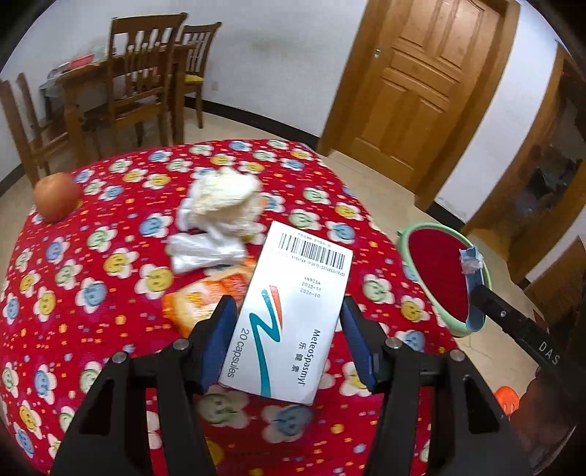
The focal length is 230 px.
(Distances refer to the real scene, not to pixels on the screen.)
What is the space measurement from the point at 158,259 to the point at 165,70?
3.926 ft

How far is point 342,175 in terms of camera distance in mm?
1537

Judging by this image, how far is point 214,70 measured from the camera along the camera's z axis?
152.2cm

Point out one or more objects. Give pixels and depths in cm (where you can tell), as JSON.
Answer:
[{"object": "red flowered tablecloth", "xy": [92, 293]}, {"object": "white medicine box", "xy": [289, 311], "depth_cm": 10.5}]

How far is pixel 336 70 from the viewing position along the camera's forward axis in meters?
1.19

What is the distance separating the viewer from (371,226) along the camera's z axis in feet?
0.99

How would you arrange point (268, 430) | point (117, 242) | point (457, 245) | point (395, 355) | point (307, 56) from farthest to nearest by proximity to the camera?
1. point (307, 56)
2. point (457, 245)
3. point (117, 242)
4. point (268, 430)
5. point (395, 355)

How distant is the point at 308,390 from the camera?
0.09 meters

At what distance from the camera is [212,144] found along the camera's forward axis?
0.36 metres

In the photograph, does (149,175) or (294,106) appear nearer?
(149,175)

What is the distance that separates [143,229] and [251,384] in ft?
0.68

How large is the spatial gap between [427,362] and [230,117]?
7.142 feet

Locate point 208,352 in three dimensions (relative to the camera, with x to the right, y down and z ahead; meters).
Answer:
(-0.030, 0.041, 0.073)

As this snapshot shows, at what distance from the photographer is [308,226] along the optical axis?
0.27 metres

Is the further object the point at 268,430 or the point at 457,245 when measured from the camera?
the point at 457,245

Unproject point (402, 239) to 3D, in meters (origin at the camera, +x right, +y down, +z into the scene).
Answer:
(0.198, -0.006, 0.365)

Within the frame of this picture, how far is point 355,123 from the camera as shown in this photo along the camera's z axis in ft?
5.15

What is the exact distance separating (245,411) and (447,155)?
174.6 centimetres
